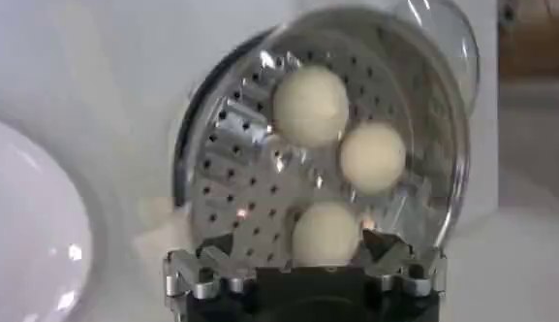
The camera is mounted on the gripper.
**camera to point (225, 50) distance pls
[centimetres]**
42.3 cm

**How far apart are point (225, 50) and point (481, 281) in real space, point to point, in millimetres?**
568 mm

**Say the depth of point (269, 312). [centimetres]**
11.2 cm

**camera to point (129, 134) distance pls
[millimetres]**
391 mm

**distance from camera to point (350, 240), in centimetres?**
31.8 cm

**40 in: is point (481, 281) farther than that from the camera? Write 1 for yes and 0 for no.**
0

